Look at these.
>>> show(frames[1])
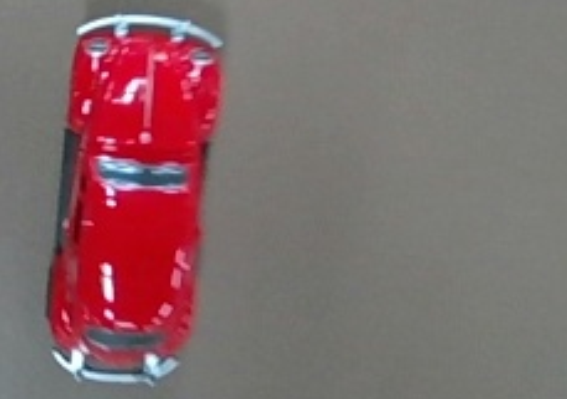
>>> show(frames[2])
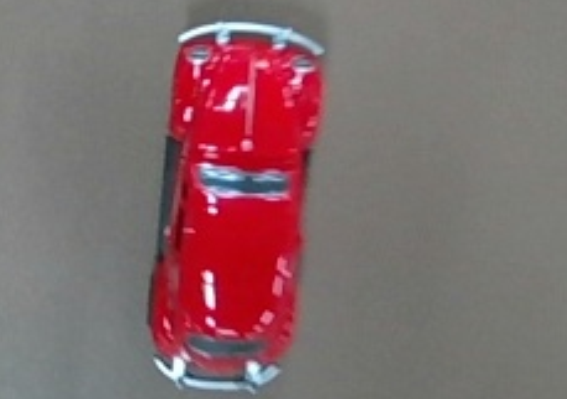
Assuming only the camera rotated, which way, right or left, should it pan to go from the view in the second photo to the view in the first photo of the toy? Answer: right
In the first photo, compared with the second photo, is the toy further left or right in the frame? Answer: left
